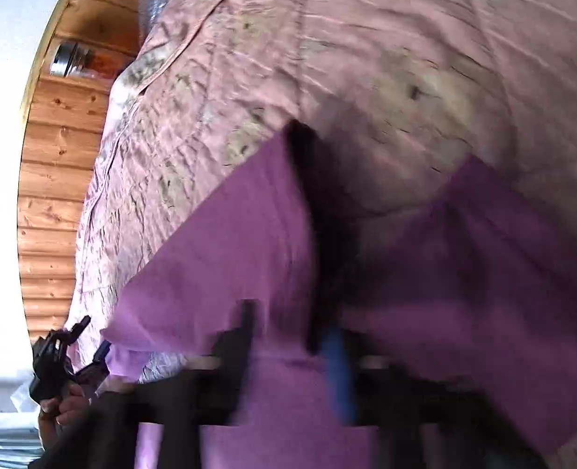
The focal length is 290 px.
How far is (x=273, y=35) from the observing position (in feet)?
0.615

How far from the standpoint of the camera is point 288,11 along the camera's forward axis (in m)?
0.178

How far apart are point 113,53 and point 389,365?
59.6 centimetres

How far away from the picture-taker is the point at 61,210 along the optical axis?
52.8 centimetres

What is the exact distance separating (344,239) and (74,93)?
58.7 cm

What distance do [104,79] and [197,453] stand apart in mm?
588

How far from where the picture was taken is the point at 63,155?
1.508 feet

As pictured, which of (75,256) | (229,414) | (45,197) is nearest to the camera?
(229,414)

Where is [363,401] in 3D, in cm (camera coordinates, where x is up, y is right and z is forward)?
(-4.3, 1.9, 6.4)

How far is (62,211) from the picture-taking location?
53.2 cm

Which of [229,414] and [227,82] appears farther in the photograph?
[227,82]

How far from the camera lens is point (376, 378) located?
6.8 centimetres

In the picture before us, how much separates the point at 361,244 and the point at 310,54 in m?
0.127

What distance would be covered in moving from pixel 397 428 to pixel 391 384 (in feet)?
0.052

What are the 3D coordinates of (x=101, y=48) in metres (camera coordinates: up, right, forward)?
(0.345, -0.348, 0.368)

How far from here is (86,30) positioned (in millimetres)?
328

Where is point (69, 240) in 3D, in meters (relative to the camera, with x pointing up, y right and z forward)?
(-0.015, -0.566, 0.588)

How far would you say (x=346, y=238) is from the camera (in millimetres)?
142

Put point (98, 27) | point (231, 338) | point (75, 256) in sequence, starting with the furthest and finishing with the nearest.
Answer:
1. point (75, 256)
2. point (98, 27)
3. point (231, 338)

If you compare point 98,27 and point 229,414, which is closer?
point 229,414

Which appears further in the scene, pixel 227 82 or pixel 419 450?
pixel 227 82

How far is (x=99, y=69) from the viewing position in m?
0.374

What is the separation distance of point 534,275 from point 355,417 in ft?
0.288
